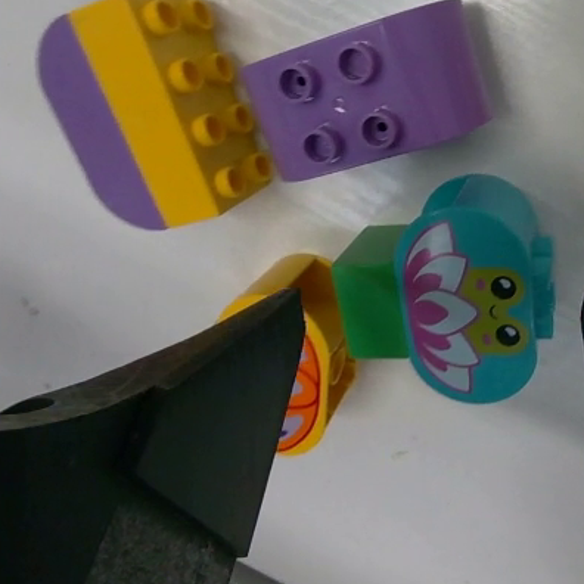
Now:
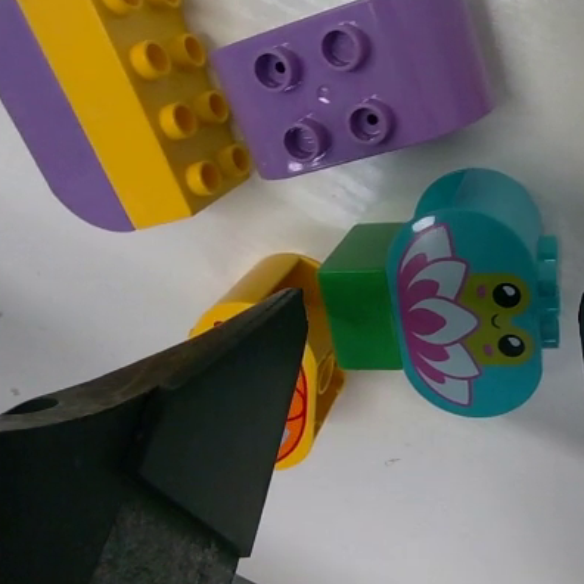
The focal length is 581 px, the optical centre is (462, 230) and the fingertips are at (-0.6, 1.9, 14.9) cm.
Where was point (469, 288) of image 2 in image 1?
[469, 281]
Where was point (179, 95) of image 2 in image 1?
[209, 107]
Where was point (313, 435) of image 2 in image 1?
[325, 423]
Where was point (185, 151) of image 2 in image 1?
[214, 157]
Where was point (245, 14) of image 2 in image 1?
[269, 35]
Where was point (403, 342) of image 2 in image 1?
[409, 333]
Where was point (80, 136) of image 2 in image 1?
[122, 144]
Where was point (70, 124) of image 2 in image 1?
[113, 133]
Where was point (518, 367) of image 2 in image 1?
[514, 356]
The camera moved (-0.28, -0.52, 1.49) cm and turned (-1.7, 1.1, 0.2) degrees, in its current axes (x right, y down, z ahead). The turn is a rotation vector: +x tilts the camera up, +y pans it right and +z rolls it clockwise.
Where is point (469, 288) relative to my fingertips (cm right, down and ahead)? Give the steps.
In image 1: (469, 281)
Lens distortion: small
With the camera's turn undone = (469, 281) rotated by (1.7, -1.1, -0.2) degrees = (458, 264)
Disparity in y = 264 - 288 = -24 px
Pixels from centre = 264 - 230 = 34 px
Depth = (focal length · move down - pixels from centre · move ahead) / disparity = (581 · (-0.52) - 34 · 1.49) / (-24) = (-302.12 - 50.66) / (-24) = -352.78 / (-24) = 14.7 cm
Right of the camera = (x - centre x) · depth / focal length = (469 - 462) · 14.7 / 581 = 0.2 cm
Down from the camera = (y - centre y) · depth / focal length = (288 - 230) · 14.7 / 581 = 1.5 cm
From the fingertips = (right, down, depth) - fingertips = (0.2, 1.5, 14.7) - (-0.6, 1.9, 14.9) = (0.8, -0.4, -0.2) cm
If I closed now, would that point be between the fingertips? yes
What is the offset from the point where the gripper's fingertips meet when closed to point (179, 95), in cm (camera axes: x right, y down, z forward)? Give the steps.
In image 1: (209, 107)
Lens distortion: small, but the shift is too small to rely on once the turn is undone
Depth by eye ≈ 15.1 cm
Right of the camera = (x - centre x) · depth / focal length = (179 - 462) · 15.1 / 581 = -7.4 cm
Down from the camera = (y - centre y) · depth / focal length = (95 - 230) · 15.1 / 581 = -3.5 cm
From the fingertips = (right, down, depth) - fingertips = (-7.4, -3.5, 15.1) - (-0.6, 1.9, 14.9) = (-6.8, -5.4, 0.2) cm
If I closed now, would that point be between the fingertips? no
